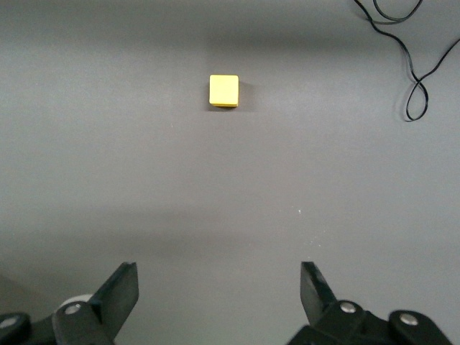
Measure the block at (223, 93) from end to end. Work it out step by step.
Physical size: about 5.6 cm
Endpoints: (223, 107), (224, 75)
Apparent size = sqrt((224 - 223)^2 + (107 - 75)^2) = 32 px
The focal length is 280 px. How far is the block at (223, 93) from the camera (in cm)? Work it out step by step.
Distance = focal length * physical size / apparent size = 280 * 5.6 / 32 = 49.0 cm
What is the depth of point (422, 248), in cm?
56.4
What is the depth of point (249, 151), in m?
0.552
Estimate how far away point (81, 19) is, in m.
0.531
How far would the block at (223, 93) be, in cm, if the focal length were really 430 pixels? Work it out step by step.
Distance = focal length * physical size / apparent size = 430 * 5.6 / 32 = 75.2 cm
